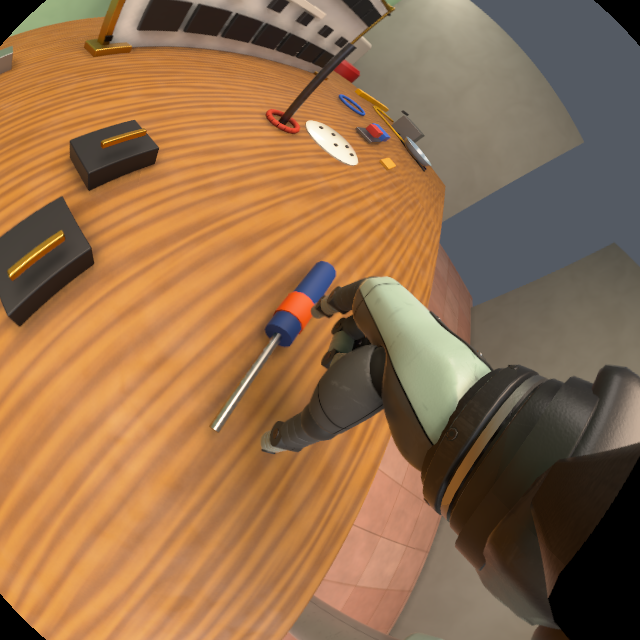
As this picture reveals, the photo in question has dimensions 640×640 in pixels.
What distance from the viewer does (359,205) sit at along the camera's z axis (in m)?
0.501

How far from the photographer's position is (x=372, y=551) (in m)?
1.013

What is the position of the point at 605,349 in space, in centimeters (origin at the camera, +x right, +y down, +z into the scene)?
(260.0, 26.9, 123.2)

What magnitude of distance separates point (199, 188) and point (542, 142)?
11.133ft

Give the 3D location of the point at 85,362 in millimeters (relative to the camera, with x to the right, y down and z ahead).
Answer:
(-188, 34, 140)

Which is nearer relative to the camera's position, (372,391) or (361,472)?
(372,391)

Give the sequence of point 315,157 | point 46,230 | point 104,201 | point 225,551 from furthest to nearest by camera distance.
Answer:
point 315,157, point 104,201, point 225,551, point 46,230

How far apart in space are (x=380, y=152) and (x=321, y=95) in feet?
1.122

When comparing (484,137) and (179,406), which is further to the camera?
(484,137)

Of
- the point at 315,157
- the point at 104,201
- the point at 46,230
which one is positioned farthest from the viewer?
the point at 315,157

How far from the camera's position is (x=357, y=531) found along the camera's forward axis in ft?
3.343

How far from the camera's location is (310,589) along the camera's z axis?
6.67 inches

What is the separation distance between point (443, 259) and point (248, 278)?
3629mm

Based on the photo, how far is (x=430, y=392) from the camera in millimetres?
71

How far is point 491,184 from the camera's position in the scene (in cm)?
217.7

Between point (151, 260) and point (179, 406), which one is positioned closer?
point (179, 406)

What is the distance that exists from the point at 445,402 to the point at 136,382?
0.699 feet

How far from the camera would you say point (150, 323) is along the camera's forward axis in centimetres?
18.8

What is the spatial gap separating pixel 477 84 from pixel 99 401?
11.383ft

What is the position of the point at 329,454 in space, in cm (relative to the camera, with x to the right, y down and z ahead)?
(1.1, 15.1, 25.7)

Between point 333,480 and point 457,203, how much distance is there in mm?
3243

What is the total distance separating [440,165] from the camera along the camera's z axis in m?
2.352

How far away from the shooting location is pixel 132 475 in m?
0.134
